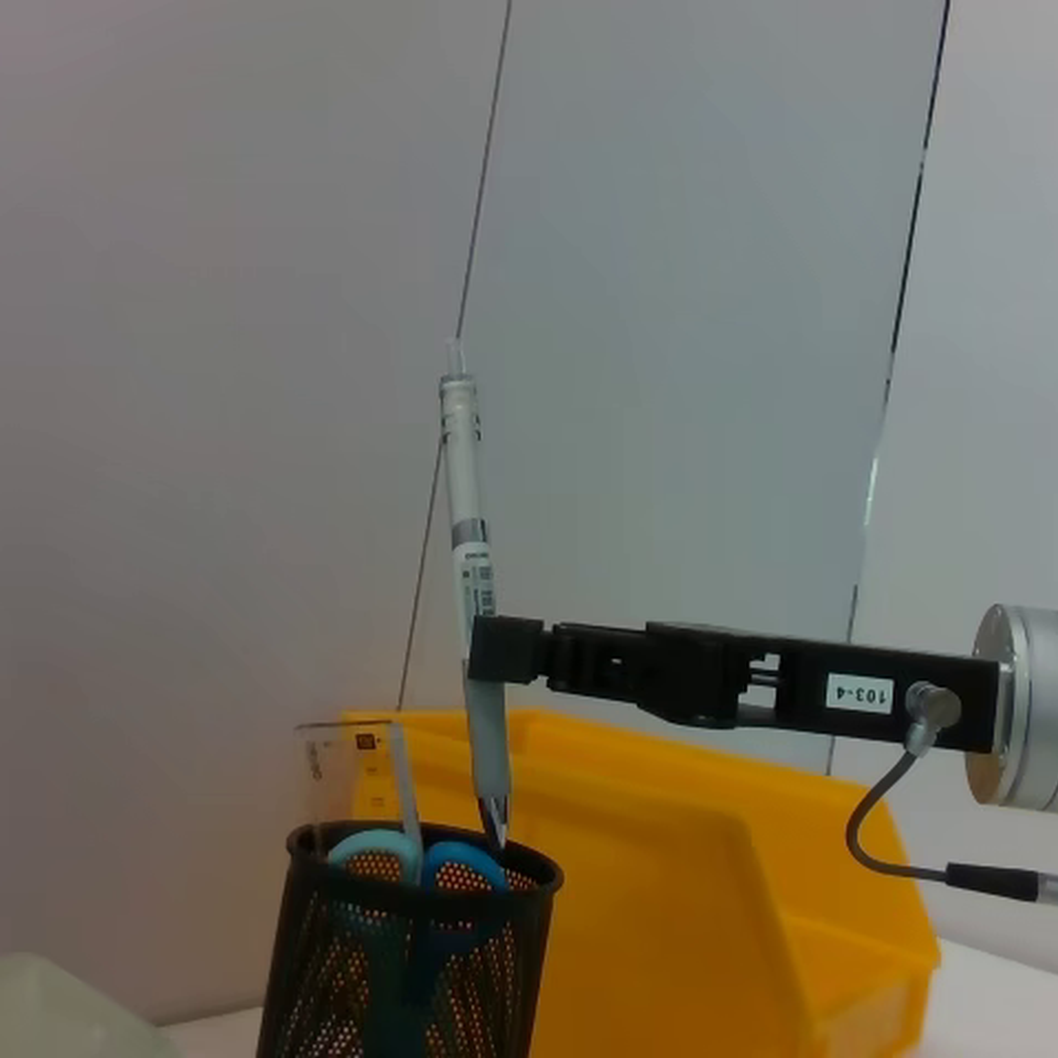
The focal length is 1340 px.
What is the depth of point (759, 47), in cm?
74.9
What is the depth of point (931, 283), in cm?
90.2
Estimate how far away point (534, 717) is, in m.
0.649
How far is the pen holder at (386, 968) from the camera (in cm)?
37.8
